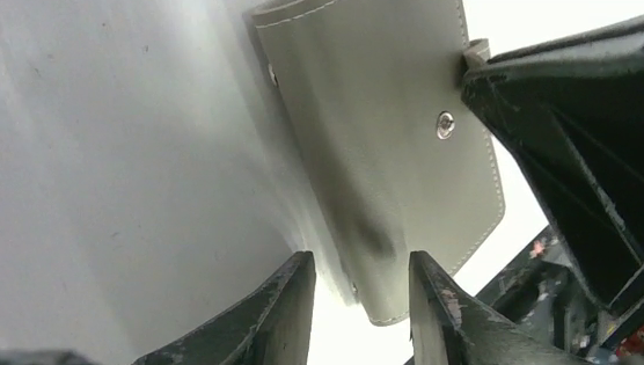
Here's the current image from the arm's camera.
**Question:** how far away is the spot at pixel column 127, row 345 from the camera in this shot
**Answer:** 11.9 centimetres

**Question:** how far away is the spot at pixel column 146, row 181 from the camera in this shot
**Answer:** 11.7 centimetres

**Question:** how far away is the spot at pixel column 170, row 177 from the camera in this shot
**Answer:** 12.1 centimetres

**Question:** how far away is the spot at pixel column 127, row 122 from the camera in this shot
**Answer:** 11.3 centimetres

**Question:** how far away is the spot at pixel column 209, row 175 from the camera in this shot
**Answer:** 12.8 centimetres

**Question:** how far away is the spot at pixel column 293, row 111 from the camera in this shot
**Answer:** 13.0 centimetres

